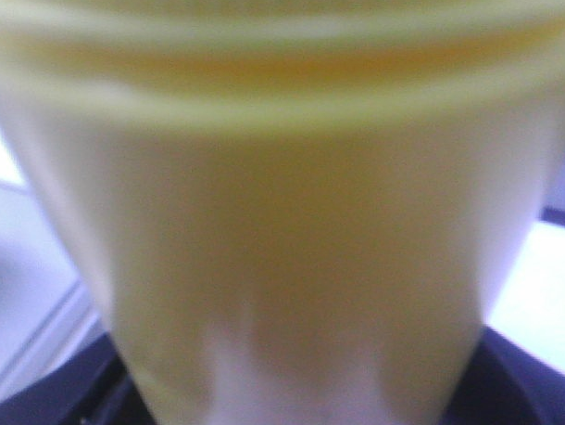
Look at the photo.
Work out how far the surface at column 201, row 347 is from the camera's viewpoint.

Depth: 0.105 m.

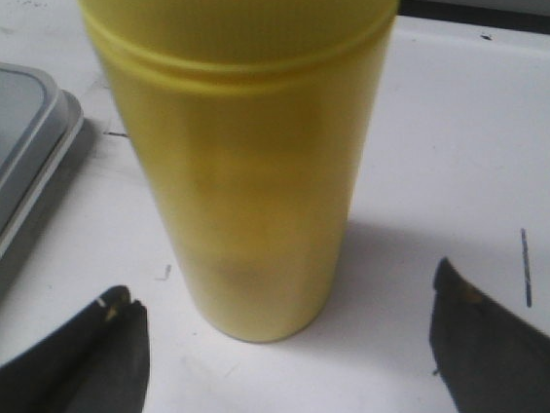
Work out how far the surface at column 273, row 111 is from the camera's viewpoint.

Depth: 0.087 m.

